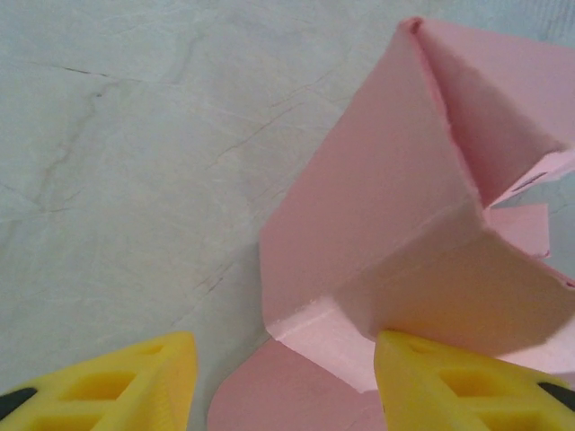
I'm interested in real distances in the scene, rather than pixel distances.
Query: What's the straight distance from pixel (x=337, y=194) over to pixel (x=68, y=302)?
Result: approx 10.2 centimetres
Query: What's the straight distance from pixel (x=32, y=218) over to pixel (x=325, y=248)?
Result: approx 11.0 centimetres
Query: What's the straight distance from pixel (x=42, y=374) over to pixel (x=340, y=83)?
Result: approx 20.7 centimetres
